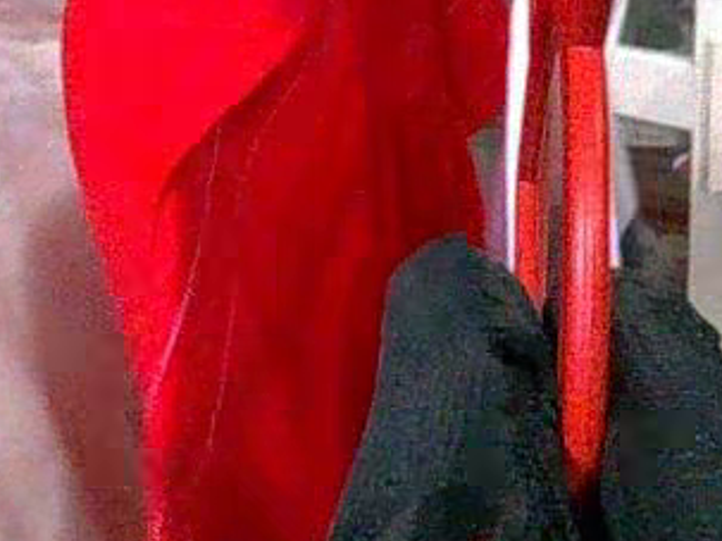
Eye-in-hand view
| depth reading for the surface at (256, 389) | 8.6 in |
| depth reading for the surface at (615, 511) | 2.5 in |
| depth reading for the surface at (499, 372) | 2.7 in |
| depth reading for the surface at (287, 58) | 8.1 in |
| depth reading for the surface at (287, 218) | 8.5 in |
| depth reading for the surface at (299, 110) | 8.4 in |
| Euclidean the surface at (499, 372)–the surface at (299, 110) | 6.0 in |
| direct distance the surface at (158, 258)–the surface at (287, 218) | 1.3 in |
